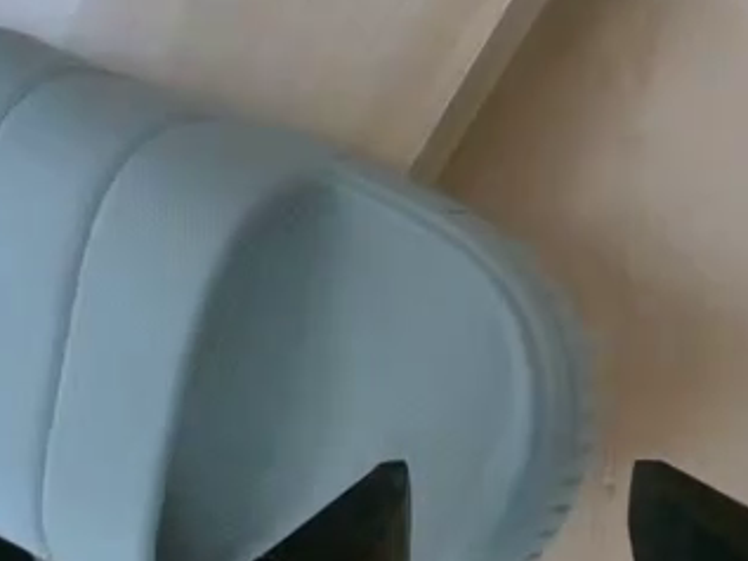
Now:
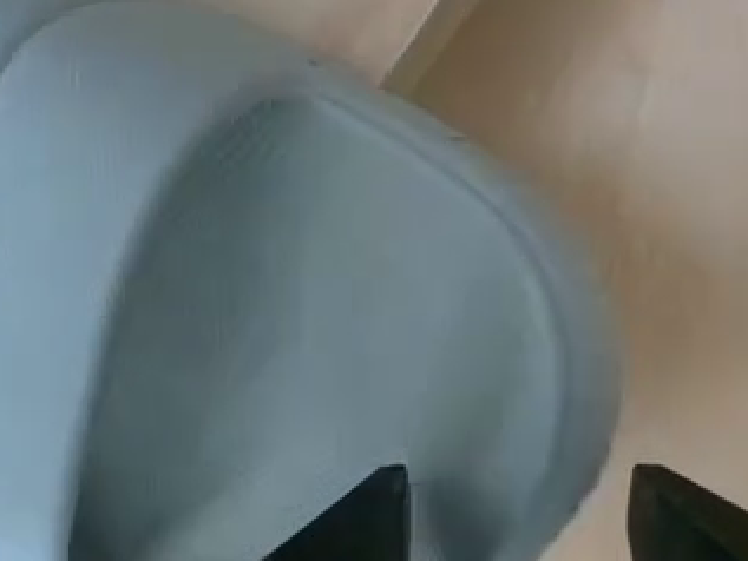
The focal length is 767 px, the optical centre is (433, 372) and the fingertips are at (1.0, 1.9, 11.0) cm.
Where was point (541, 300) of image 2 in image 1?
[519, 330]
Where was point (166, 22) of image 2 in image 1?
[222, 137]
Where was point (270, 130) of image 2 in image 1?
[304, 212]
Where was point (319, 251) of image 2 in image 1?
[344, 304]
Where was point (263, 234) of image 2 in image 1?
[299, 293]
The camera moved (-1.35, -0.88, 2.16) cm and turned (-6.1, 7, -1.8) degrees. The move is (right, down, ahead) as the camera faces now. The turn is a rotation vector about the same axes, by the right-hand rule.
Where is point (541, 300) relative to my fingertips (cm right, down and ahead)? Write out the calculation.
Match in image 1: (519, 330)
Lens distortion: small
With the camera's turn undone = (519, 330) rotated by (6.1, -7, 1.8) degrees = (428, 249)
Disparity in x = 428 - 541 = -113 px
Pixels from centre = 428 - 433 = -5 px
Depth = (focal length * move right - pixels from centre * move ahead) / disparity = (767 * (-1.35) - (-5) * 2.16) / (-113) = (-1035.45 - (-10.8)) / (-113) = -1024.65 / (-113) = 9.1 cm
Right of the camera = (x - centre x) * depth / focal length = (541 - 433) * 9.1 / 767 = 1.3 cm
Down from the camera = (y - centre y) * depth / focal length = (300 - 372) * 9.1 / 767 = -0.9 cm
Offset = (right, down, depth) - fingertips = (1.3, -0.9, 9.1) - (1.0, 1.9, 11.0) = (0.3, -2.8, -1.9) cm
If I closed now, would that point be between the fingertips? no
